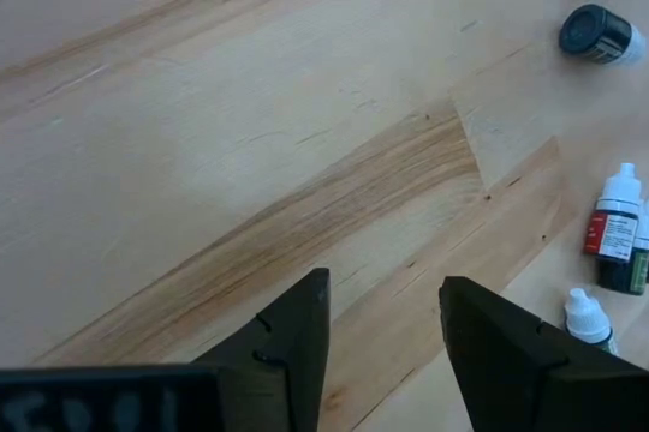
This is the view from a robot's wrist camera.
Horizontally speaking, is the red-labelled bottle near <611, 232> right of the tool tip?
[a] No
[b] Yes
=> [b] Yes
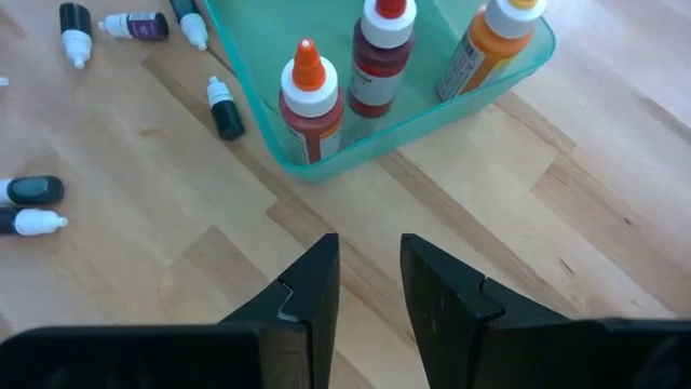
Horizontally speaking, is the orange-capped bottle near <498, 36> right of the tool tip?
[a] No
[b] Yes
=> [b] Yes
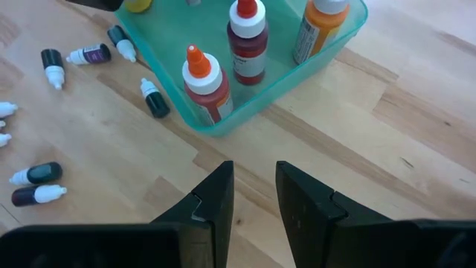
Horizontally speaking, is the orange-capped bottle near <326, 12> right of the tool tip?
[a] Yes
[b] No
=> [a] Yes
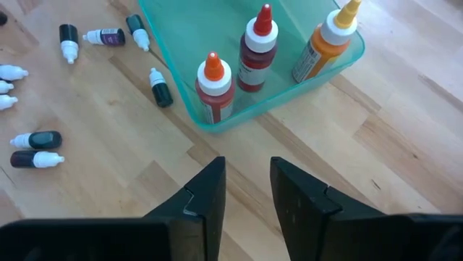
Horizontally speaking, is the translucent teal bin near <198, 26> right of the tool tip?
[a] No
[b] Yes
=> [a] No
